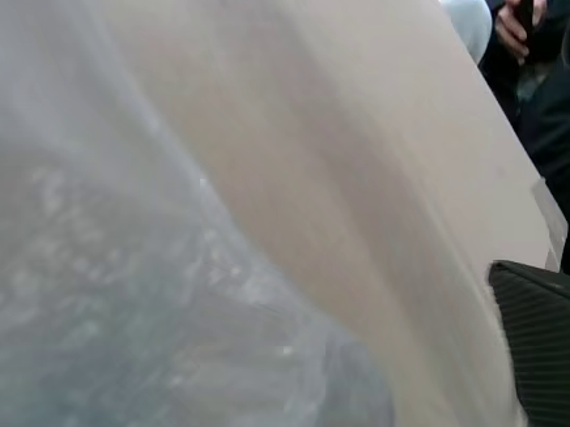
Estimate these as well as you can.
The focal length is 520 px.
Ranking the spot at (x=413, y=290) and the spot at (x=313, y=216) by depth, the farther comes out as the spot at (x=413, y=290).
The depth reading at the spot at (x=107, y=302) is 0.114 metres.
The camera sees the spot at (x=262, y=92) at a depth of 0.205 metres.
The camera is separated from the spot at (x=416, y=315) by 0.209 metres.
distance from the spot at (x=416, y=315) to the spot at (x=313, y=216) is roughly 0.063 metres
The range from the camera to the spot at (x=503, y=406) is 0.227 metres.
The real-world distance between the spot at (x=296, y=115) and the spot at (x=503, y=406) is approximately 0.159 metres.
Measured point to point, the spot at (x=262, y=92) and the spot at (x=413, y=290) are 0.103 metres apart.
